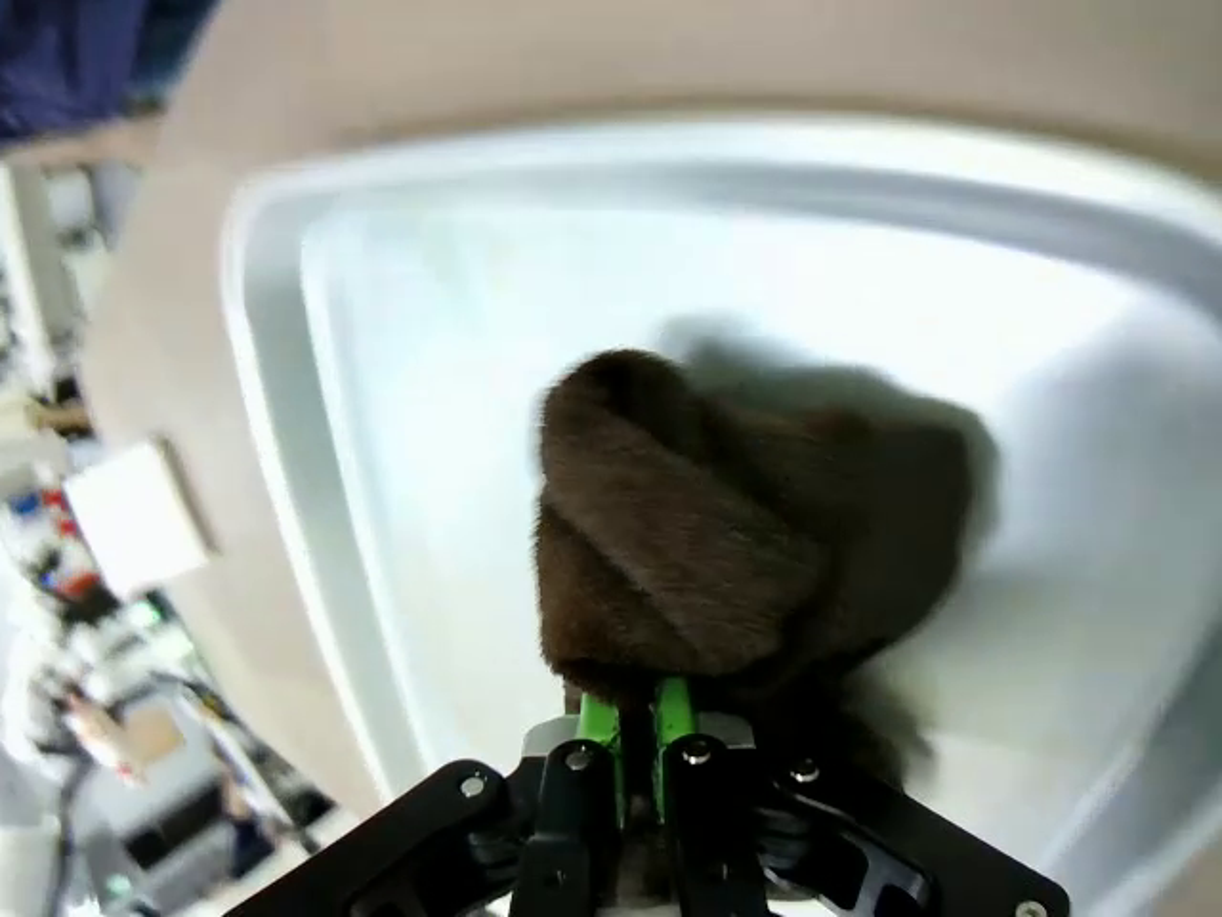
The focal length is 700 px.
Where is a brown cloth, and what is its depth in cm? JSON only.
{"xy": [736, 549], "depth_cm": 10.8}
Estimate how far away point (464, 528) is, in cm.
21.8
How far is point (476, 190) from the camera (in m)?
0.149
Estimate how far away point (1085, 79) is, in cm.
7.0
